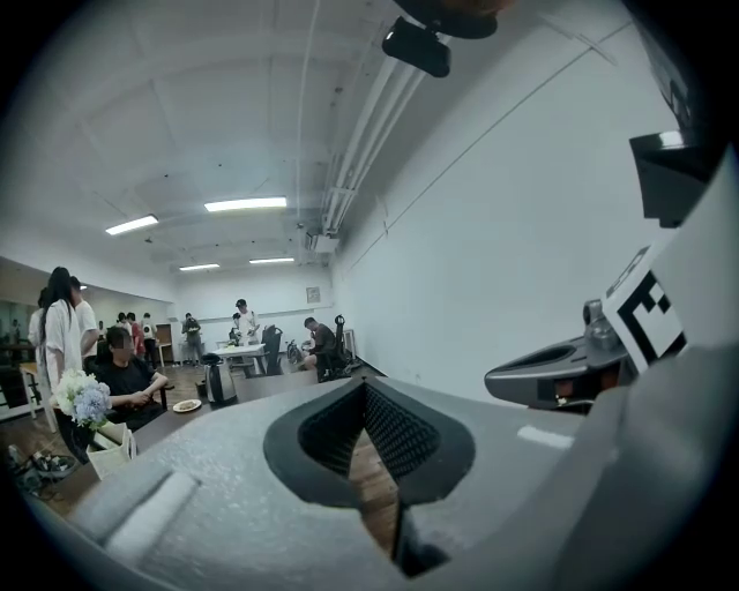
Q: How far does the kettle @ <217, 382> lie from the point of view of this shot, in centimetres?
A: I'd say 64.6 cm.
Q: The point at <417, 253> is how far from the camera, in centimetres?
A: Approximately 170.4 cm.
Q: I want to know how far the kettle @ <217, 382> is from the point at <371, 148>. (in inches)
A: Straight line: 86.9 in.
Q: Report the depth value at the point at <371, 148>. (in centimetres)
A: It's 146.1 cm away.
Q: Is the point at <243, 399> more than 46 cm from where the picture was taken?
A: Yes
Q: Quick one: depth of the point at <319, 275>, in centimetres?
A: The camera is 568.3 cm from the point at <319, 275>.
